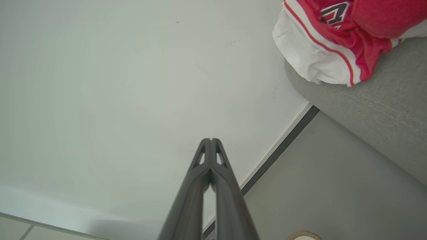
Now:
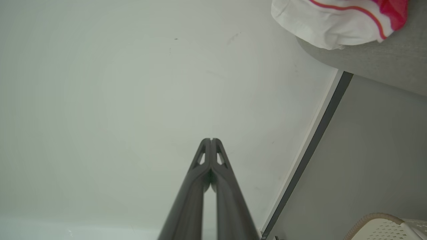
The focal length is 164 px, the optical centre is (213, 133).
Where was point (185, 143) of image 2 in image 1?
[153, 128]
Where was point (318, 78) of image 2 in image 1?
[290, 105]
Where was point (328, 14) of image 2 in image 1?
[317, 50]
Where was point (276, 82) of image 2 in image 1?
[255, 96]
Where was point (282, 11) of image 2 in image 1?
[282, 34]
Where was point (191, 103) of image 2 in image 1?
[171, 90]
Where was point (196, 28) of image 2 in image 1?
[199, 20]
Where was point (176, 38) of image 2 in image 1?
[176, 21]
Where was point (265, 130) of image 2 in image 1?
[233, 137]
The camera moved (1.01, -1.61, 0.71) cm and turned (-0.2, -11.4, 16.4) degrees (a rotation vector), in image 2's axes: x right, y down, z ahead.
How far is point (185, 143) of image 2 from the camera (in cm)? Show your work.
In image 1: (153, 128)
Lens distortion: small
With the camera's turn undone = (153, 128) rotated by (0.2, 11.4, -16.4) degrees = (188, 139)
Disparity in y = 139 - 143 = -4 px, too small to triangulate
Depth by eye ≈ 64.9 cm
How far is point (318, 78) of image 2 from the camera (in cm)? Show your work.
In image 1: (290, 105)
Lens distortion: small
With the camera's turn undone = (290, 105) rotated by (0.2, 11.4, -16.4) degrees = (321, 73)
Disparity in y = 73 - 78 = -5 px, too small to triangulate
Depth by eye ≈ 52.9 cm
